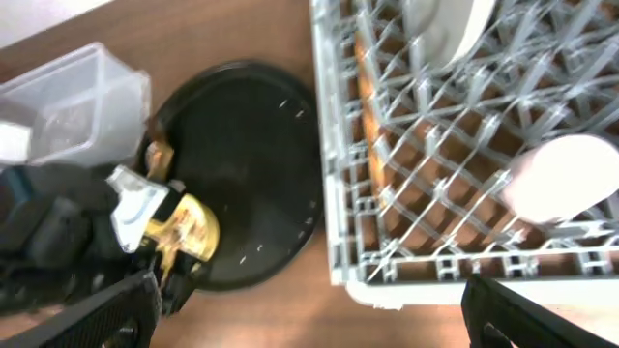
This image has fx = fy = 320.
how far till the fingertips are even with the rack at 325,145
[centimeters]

The rack at 325,145: 24.6 centimeters.

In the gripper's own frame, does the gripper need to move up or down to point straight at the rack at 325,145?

Shift down.

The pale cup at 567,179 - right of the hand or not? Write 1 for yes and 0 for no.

1

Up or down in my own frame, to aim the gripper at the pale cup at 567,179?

Go down.

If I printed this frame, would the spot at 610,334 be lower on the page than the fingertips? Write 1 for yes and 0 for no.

1.

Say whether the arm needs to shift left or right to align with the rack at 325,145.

Pretty sure it's right.

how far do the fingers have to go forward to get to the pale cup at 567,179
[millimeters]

The pale cup at 567,179 is 155 millimeters ahead.

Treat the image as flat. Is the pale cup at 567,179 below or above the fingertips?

In the image, the pale cup at 567,179 is above the fingertips.

